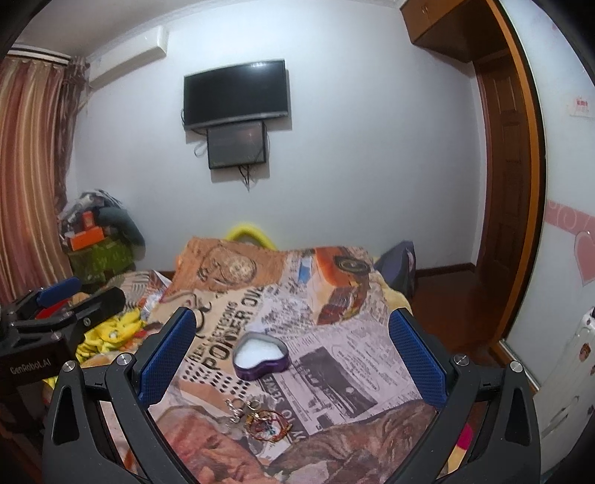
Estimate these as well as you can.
Given the spot at <298, 374> and the spot at <133, 155>, return the one closer to the camera. Return JSON.
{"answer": "spot at <298, 374>"}
Given the spot at <270, 403> and the spot at <342, 190>, return the one closer to the camera. Return JSON.
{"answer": "spot at <270, 403>"}
Given the spot at <354, 92> and the spot at <430, 284>, return the one closer to the camera. Return JSON.
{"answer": "spot at <354, 92>"}
How much distance lies between the spot at <298, 374> and the spot at <354, 92>, point to point (feet)? Return JSON.
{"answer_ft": 5.4}
